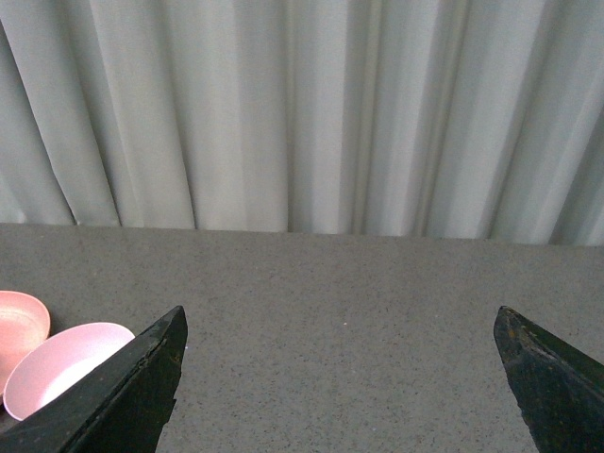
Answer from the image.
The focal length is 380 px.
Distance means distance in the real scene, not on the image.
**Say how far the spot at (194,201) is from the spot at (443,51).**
Around 480 mm.

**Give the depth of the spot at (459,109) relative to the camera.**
Around 624 mm.

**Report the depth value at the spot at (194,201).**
Around 695 mm.

